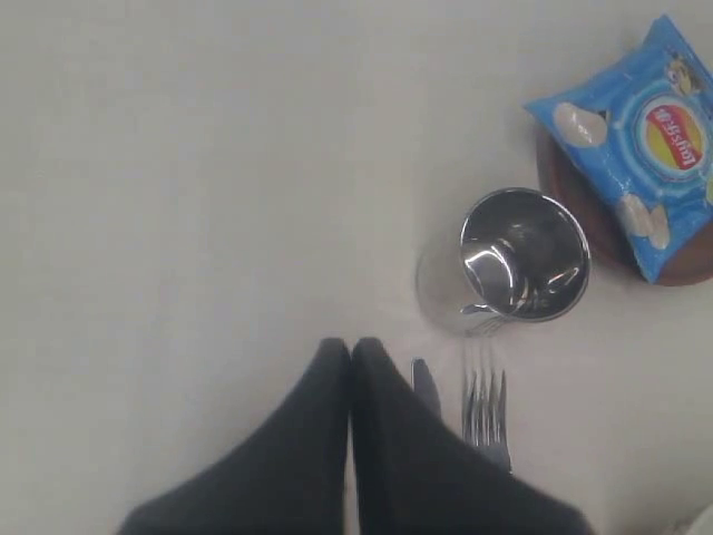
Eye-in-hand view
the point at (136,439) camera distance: 288mm
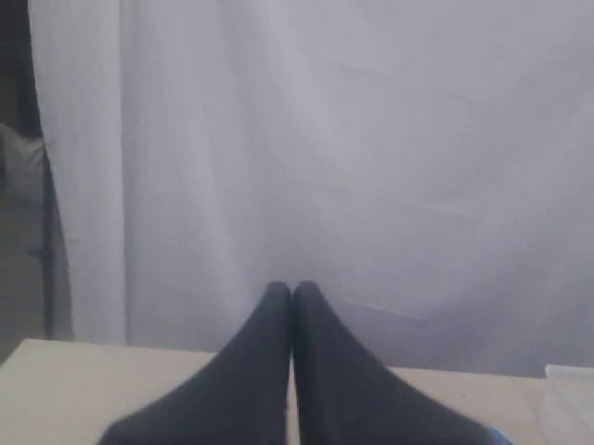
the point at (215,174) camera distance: 894mm
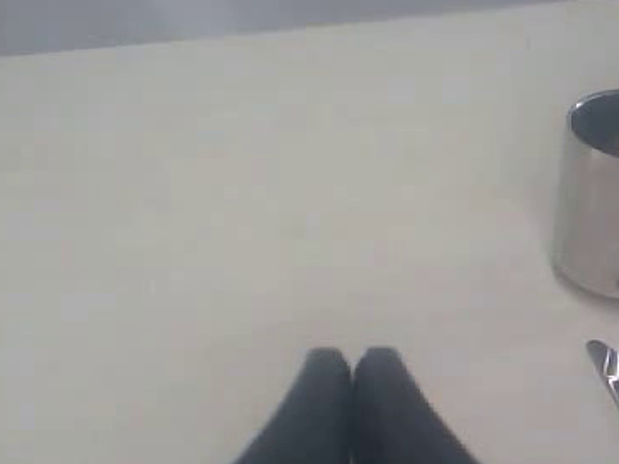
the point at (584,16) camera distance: 656mm
